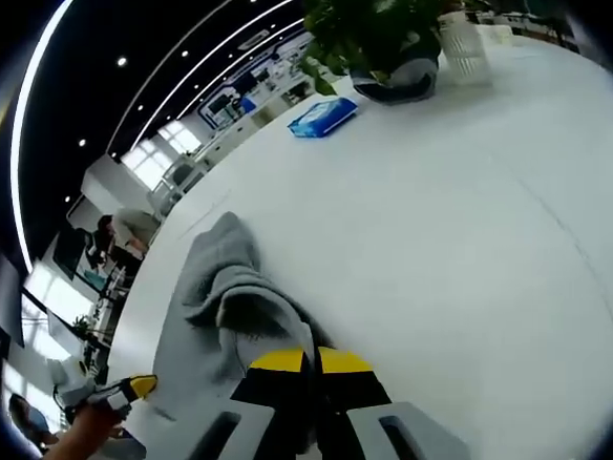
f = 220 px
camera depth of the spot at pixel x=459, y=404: 6.8 cm
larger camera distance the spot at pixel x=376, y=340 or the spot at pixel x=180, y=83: the spot at pixel x=180, y=83
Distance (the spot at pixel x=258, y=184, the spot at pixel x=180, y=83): 560.2 cm
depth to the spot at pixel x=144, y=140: 466.1 cm
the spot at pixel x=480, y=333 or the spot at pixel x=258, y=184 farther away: the spot at pixel x=258, y=184
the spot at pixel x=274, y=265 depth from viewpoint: 24.0 cm
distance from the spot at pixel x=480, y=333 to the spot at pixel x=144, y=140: 705.0 cm
